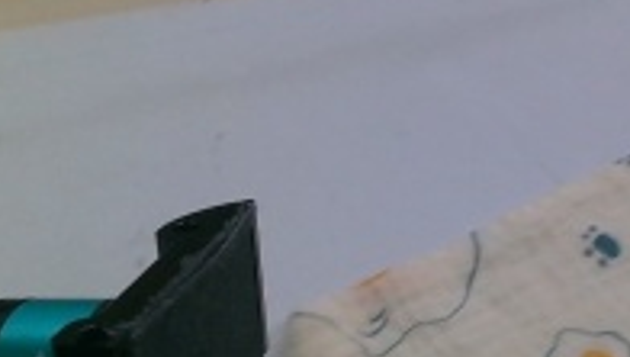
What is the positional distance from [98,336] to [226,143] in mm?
197

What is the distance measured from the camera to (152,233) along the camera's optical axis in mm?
230

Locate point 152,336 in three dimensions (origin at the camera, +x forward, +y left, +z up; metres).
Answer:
(0.071, 0.015, -0.015)

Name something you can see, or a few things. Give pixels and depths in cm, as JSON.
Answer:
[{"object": "cloth", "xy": [605, 355], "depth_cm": 20.2}]

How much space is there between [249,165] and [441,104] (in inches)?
3.47

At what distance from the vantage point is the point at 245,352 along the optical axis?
9.5 cm

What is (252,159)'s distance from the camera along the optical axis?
0.258 metres

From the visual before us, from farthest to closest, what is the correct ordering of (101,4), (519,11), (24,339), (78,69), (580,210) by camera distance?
1. (519,11)
2. (101,4)
3. (78,69)
4. (580,210)
5. (24,339)

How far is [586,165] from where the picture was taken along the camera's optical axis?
0.883 feet

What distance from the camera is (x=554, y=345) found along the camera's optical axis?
0.670 feet

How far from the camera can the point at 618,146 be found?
28.1 cm

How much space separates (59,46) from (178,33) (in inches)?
1.79

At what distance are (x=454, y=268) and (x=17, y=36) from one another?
0.196 metres

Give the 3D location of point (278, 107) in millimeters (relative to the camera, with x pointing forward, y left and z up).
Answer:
(282, 13, 27)

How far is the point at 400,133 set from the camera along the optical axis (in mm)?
275

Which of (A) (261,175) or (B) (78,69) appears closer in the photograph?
(A) (261,175)

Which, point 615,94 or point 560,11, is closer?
point 615,94

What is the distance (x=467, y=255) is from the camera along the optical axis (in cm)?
23.0
